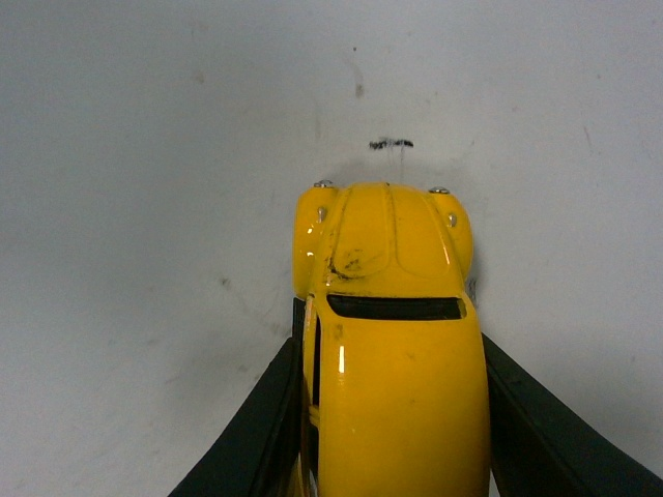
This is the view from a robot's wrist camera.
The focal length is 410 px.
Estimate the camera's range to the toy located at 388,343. 80 mm.
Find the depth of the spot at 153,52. 135 mm.
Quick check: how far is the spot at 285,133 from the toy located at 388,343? 81 mm.
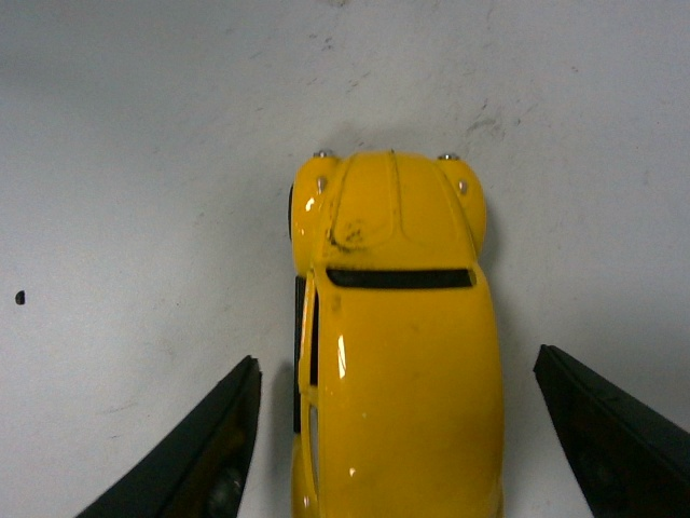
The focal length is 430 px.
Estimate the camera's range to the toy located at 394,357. 83 mm.
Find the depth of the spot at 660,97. 142 mm.
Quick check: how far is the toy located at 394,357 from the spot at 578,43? 132 mm.
